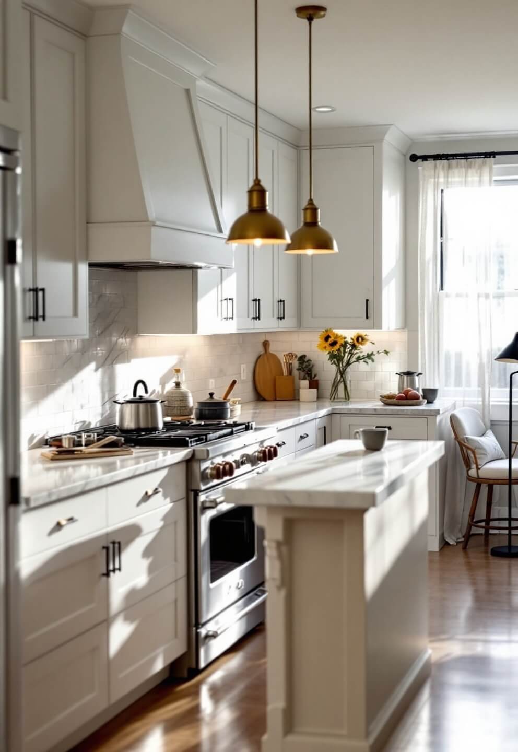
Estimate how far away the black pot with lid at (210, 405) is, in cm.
491.8
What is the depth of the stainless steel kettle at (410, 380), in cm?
655.9
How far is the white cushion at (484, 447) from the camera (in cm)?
634.0
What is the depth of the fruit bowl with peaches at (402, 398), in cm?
631.6
